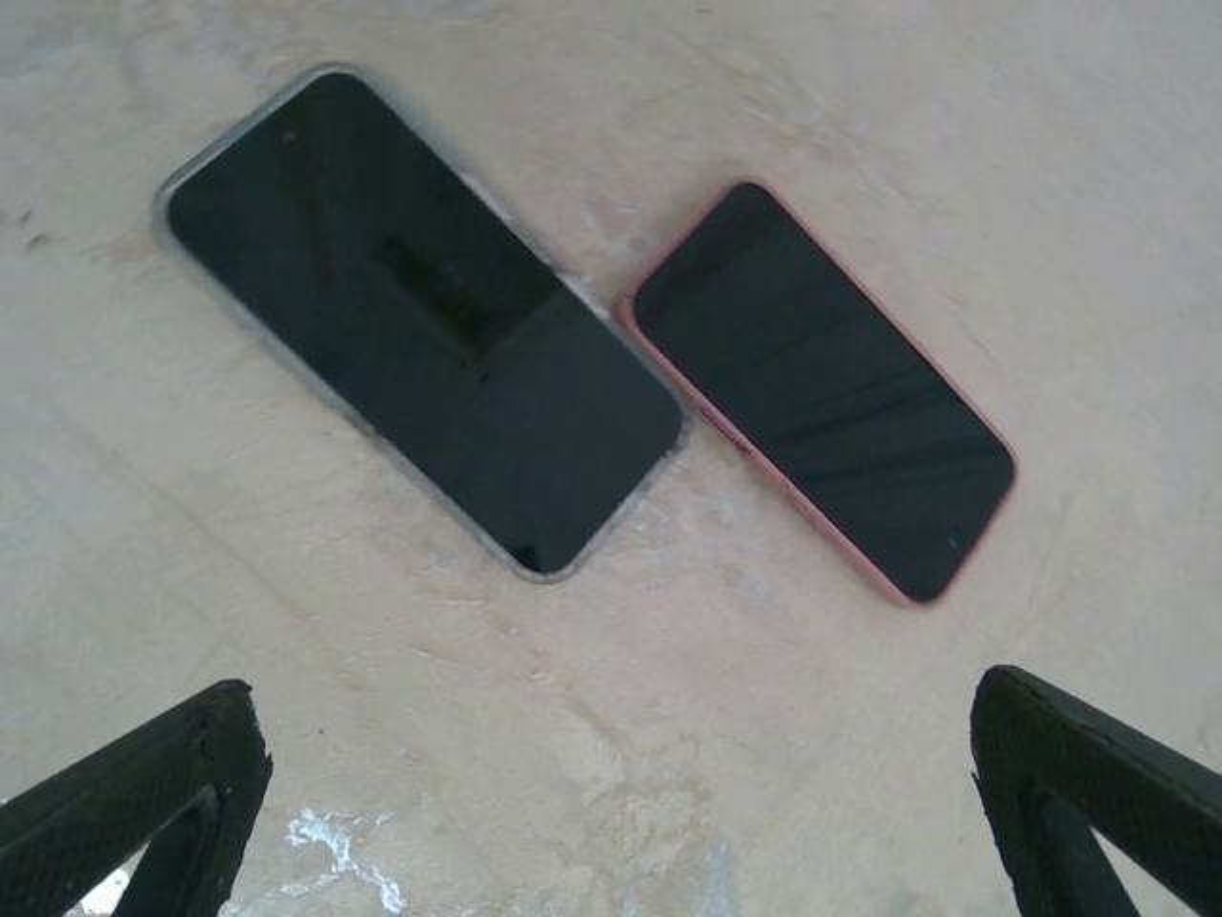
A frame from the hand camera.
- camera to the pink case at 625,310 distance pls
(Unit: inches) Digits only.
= 9
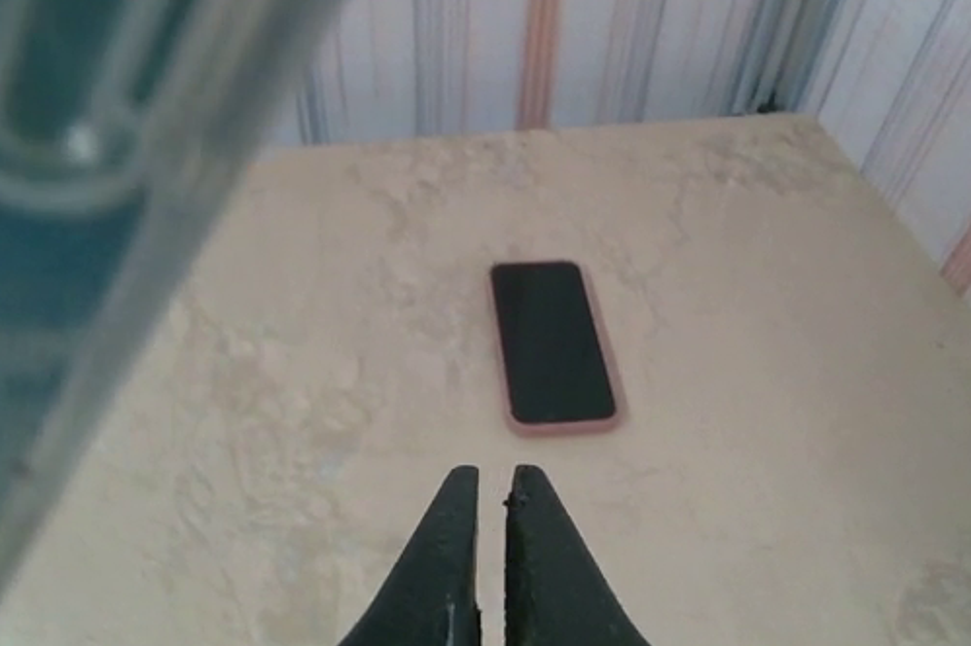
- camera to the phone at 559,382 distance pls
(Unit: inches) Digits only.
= 20
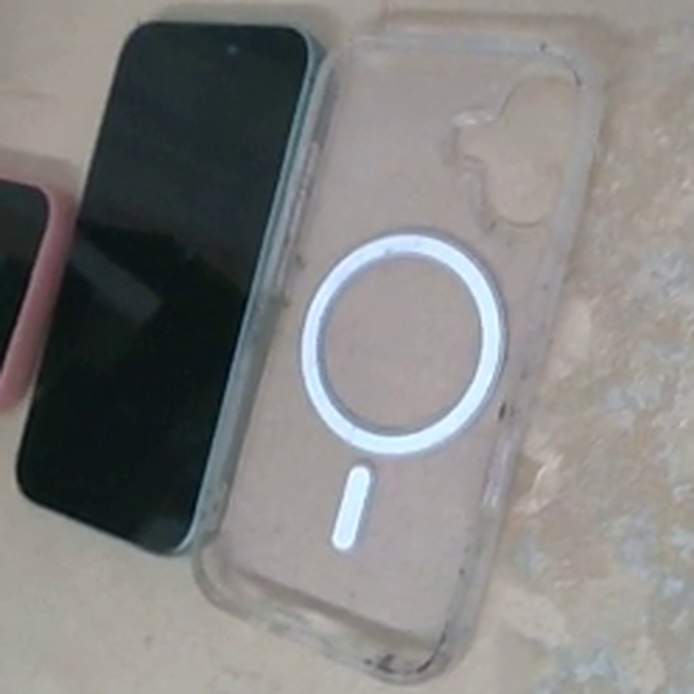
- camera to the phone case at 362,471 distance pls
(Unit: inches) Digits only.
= 11
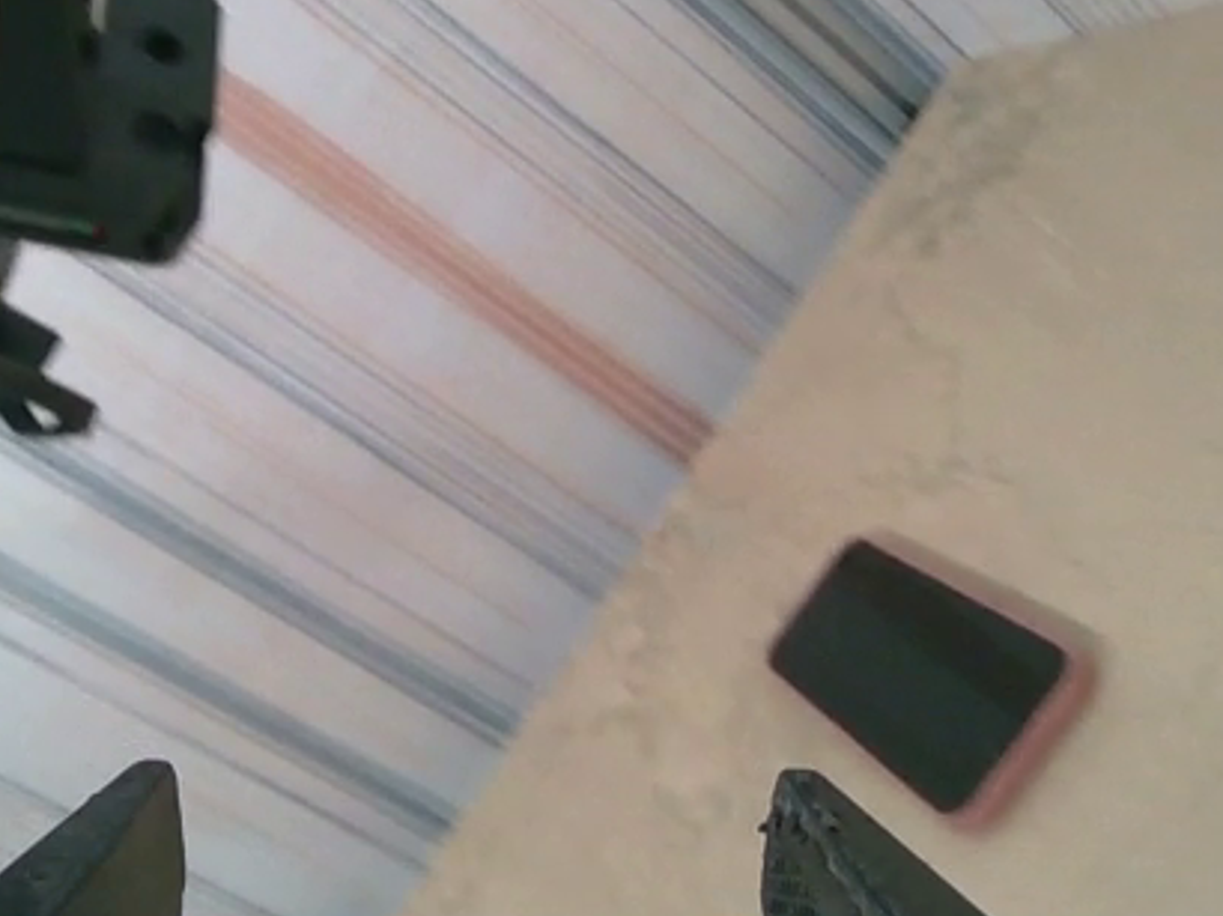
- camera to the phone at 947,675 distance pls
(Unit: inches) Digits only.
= 17
